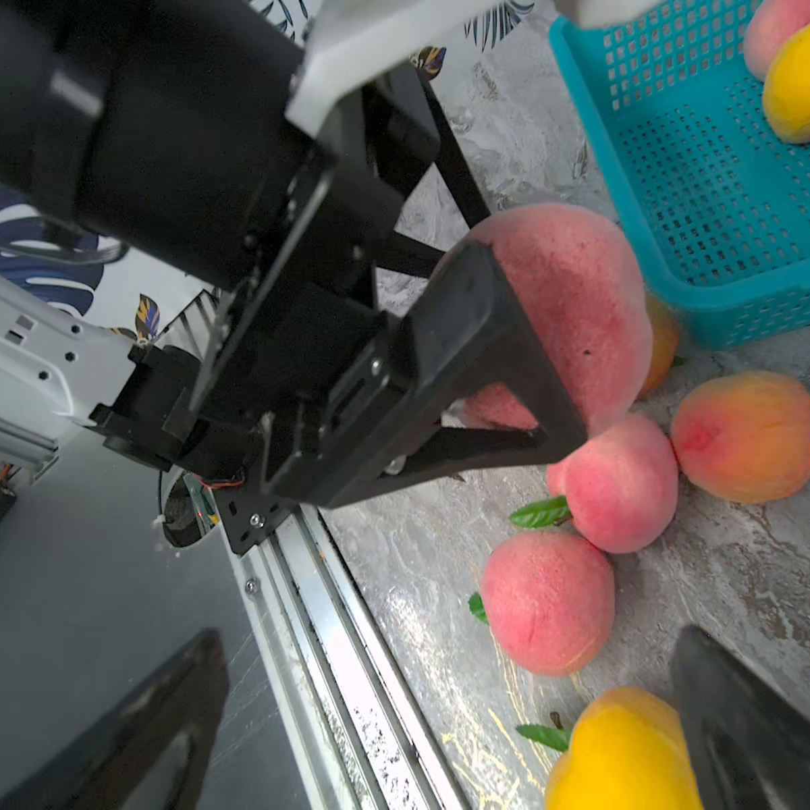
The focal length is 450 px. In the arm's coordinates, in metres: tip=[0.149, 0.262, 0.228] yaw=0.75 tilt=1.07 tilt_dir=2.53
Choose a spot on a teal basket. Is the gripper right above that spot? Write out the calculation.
Teal basket: at (777, 237)
Going straight down, the gripper lands at: (590, 690)
Error right in the image ≈ 0.183 m
Error up in the image ≈ 0.274 m
Image right, in the arm's axes = (cos(yaw), sin(yaw)) = (cos(0.75), sin(0.75)) = (0.732, 0.682)
Image up, in the arm's axes = (-sin(yaw), cos(yaw)) = (-0.682, 0.732)
Move = error right * image right + error up * image up = 0.183 * (0.732, 0.682) + 0.274 * (-0.682, 0.732) = (-0.053, 0.325) m
Target = tip + move = (0.149, 0.262) + (-0.053, 0.325) = (0.096, 0.587) m
Distance to move = sqrt((-0.053)^2 + 0.325^2) = 0.329 m
Lined up (within 0.02 m)? 0.329 >= 0.02, so no
